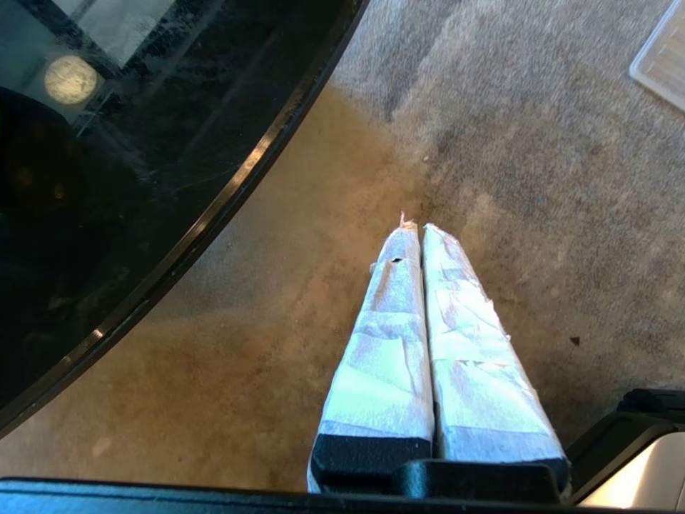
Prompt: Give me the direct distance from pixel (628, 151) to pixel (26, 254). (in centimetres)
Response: 70.3 cm

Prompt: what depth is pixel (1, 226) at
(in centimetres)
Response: 20.1 cm

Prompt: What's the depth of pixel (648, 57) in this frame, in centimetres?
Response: 64.4 cm

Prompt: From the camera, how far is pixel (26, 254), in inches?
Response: 7.8 in

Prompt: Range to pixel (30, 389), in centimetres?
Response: 18.9 cm

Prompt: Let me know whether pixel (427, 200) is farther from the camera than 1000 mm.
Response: no

